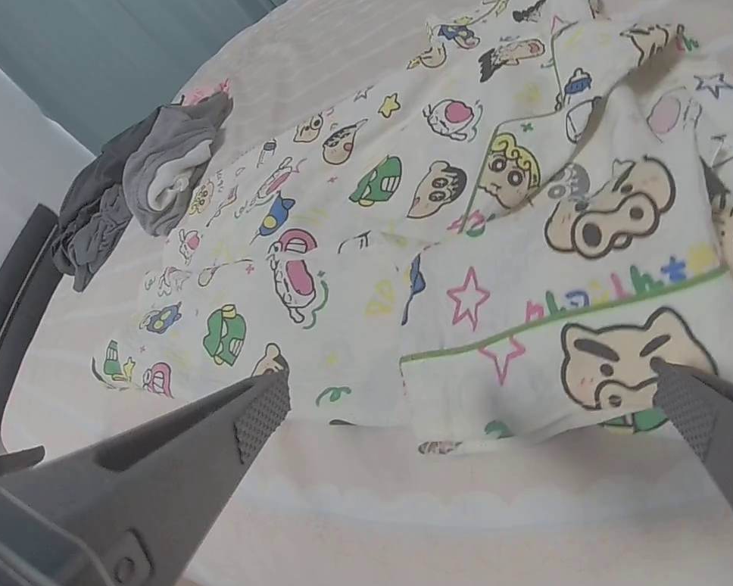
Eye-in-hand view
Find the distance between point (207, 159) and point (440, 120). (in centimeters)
44.9cm
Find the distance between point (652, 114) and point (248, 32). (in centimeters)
142.8cm
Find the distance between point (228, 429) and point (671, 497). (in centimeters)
14.6cm
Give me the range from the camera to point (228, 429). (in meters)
0.082m
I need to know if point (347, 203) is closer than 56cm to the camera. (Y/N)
Y
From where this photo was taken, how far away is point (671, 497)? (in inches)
4.5in
